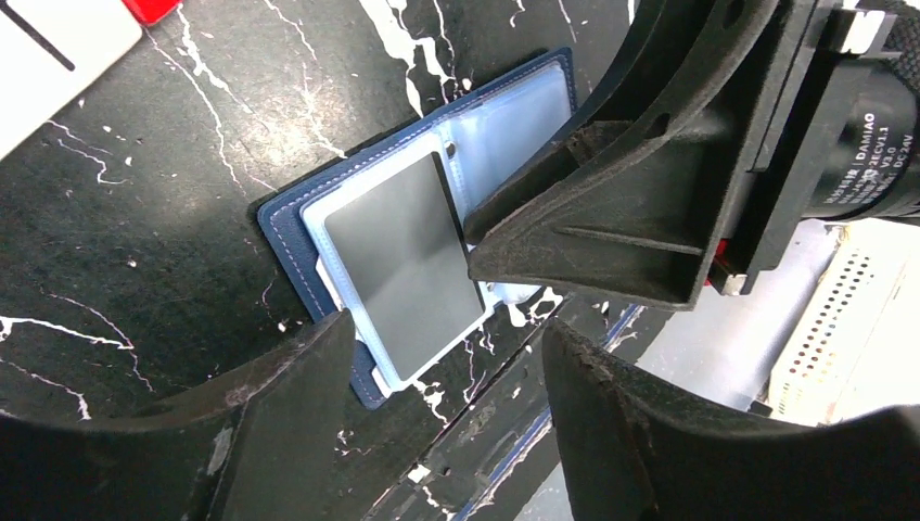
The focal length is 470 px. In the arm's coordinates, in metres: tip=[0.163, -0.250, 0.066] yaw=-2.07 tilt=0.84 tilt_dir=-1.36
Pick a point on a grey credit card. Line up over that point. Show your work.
Grey credit card: pixel (394, 228)
Spot straight below the gripper: (374, 281)
Offset right in the image ≈ 0.010 m
Offset up in the image ≈ 0.019 m
Image right, in the arm's axes = (cos(yaw), sin(yaw)) = (cos(-2.07), sin(-2.07)) = (-0.479, -0.878)
Image up, in the arm's axes = (-sin(yaw), cos(yaw)) = (0.878, -0.479)
Move = offset right × image right + offset up × image up = 0.010 × (-0.479, -0.878) + 0.019 × (0.878, -0.479) = (0.012, -0.018) m
Goal = tip + move = (0.163, -0.250) + (0.012, -0.018) = (0.175, -0.268) m
Distance to move = √(0.012² + (-0.018)²) = 0.022 m
Already lined up (within 0.02 m)? 0.022 ≥ 0.02, so no
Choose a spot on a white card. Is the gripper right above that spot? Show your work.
White card: pixel (65, 37)
Spot straight below the gripper: (374, 281)
Offset right in the image ≈ -0.077 m
Offset up in the image ≈ 0.078 m
Image right, in the arm's axes = (cos(yaw), sin(yaw)) = (cos(-2.07), sin(-2.07)) = (-0.479, -0.878)
Image up, in the arm's axes = (-sin(yaw), cos(yaw)) = (0.878, -0.479)
Move = offset right × image right + offset up × image up = -0.077 × (-0.479, -0.878) + 0.078 × (0.878, -0.479) = (0.105, 0.030) m
Goal = tip + move = (0.163, -0.250) + (0.105, 0.030) = (0.268, -0.220) m
Distance to move = √(0.105² + 0.030²) = 0.109 m
Lined up (within 0.02 m)? 0.109 ≥ 0.02, so no
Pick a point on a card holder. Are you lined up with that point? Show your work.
Card holder: pixel (487, 130)
Spot straight below the gripper: (374, 281)
Offset right in the image ≈ 0.057 m
Offset up in the image ≈ 0.052 m
Image right, in the arm's axes = (cos(yaw), sin(yaw)) = (cos(-2.07), sin(-2.07)) = (-0.479, -0.878)
Image up, in the arm's axes = (-sin(yaw), cos(yaw)) = (0.878, -0.479)
Move = offset right × image right + offset up × image up = 0.057 × (-0.479, -0.878) + 0.052 × (0.878, -0.479) = (0.018, -0.075) m
Goal = tip + move = (0.163, -0.250) + (0.018, -0.075) = (0.181, -0.325) m
Distance to move = √(0.018² + (-0.075)²) = 0.077 m
Lined up (within 0.02 m)? 0.077 ≥ 0.02, so no
